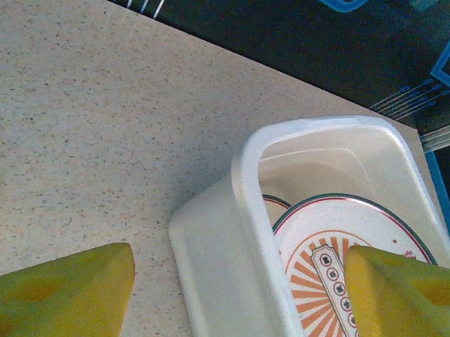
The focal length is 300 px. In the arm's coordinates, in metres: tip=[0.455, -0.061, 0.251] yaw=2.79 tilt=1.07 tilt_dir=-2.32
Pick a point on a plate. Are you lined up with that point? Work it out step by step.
Plate: at (328, 233)
Spot straight below the gripper: (88, 286)
Error right in the image ~ 0.174 m
Error up in the image ~ 0.048 m
Image right, in the arm's axes = (cos(yaw), sin(yaw)) = (cos(2.79), sin(2.79)) = (-0.939, 0.344)
Image up, in the arm's axes = (-sin(yaw), cos(yaw)) = (-0.344, -0.939)
Move = error right * image right + error up * image up = 0.174 * (-0.939, 0.344) + 0.048 * (-0.344, -0.939) = (-0.180, 0.015) m
Goal = tip + move = (0.455, -0.061) + (-0.180, 0.015) = (0.275, -0.046) m
Length of the move = sqrt((-0.180)**2 + 0.015**2) = 0.181 m
Lined up (within 0.02 m)? 0.181 >= 0.02, so no
